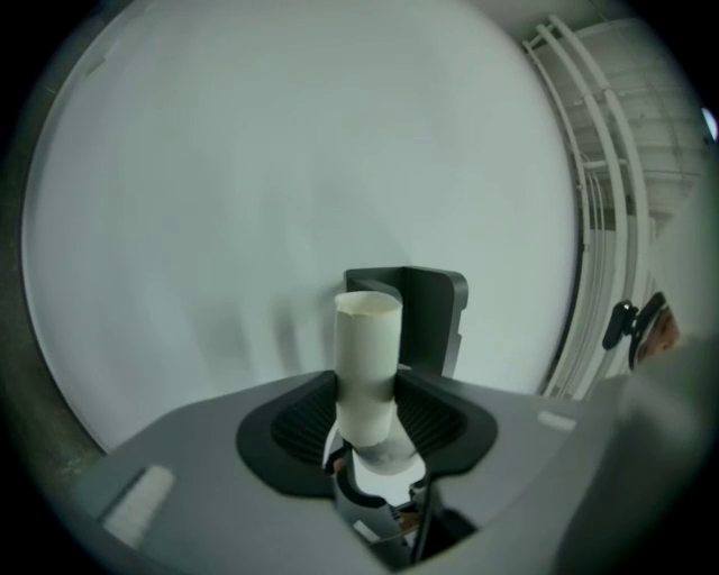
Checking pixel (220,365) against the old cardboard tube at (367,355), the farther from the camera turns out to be pixel (220,365).
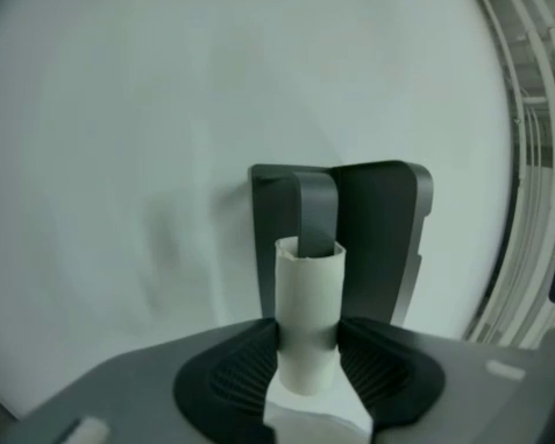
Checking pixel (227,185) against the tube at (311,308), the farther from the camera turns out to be pixel (227,185).
